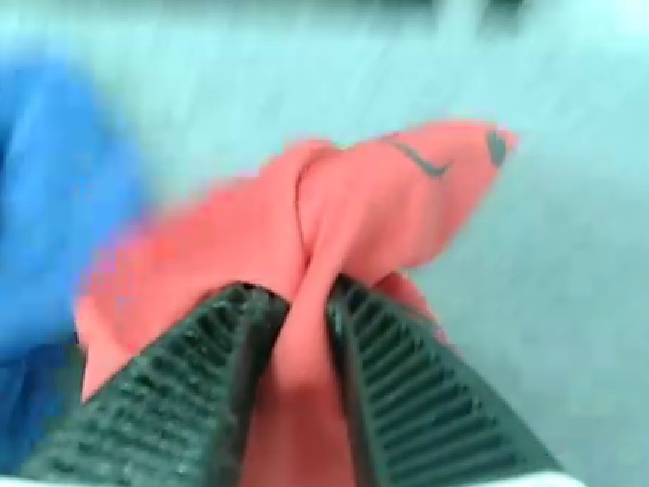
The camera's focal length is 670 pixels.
Could you estimate how far pixel [609, 419] is from the camera (centimeters)? Round it. Reply in plain English.

Roughly 34 cm.

If you measured straight from pixel [593, 100] to pixel [81, 26] with a ruler, what would you get (centimeters)? Round it. Reply in plain English.

It comes to 31 cm.

Quick one: depth of pixel [533, 91] (centimeters)? Round it. Reply in plain English.

The depth is 39 cm.

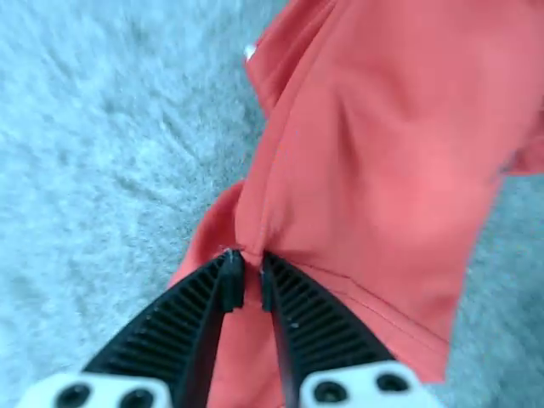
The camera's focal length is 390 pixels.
Could you estimate how far pixel [115, 178] is from the camera (centimeters)? Round it. Reply in plain English.

Roughly 17 cm.

If you measured straight from pixel [488, 305] to pixel [167, 196] with a ruler, what would you get (centimeters)? Round it. Reply in plain English.

It comes to 16 cm.

Quick one: depth of pixel [508, 381] (centimeters)? Round it. Reply in plain English.

The depth is 19 cm.

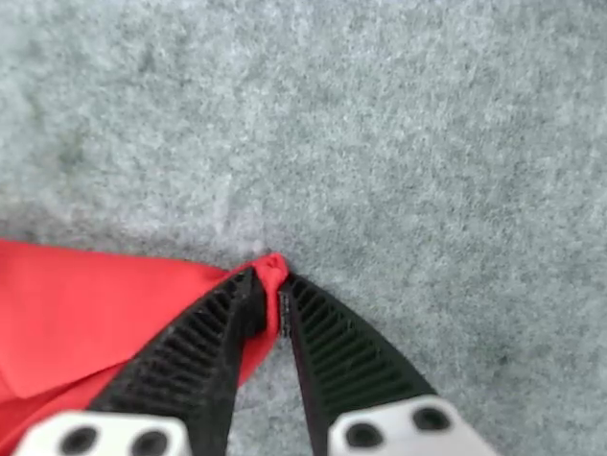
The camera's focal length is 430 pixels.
Could you estimate how far pixel [23, 298] is from the camera (centimeters)? Round it. Reply in plain English.

Roughly 11 cm.

If you measured straight from pixel [300, 133] to pixel [550, 375] with a ruler, what would you get (centimeters)? Round it. Reply in plain English.

It comes to 11 cm.

Quick one: depth of pixel [300, 133] (centimeters)? Round it. Reply in plain English.

The depth is 12 cm.

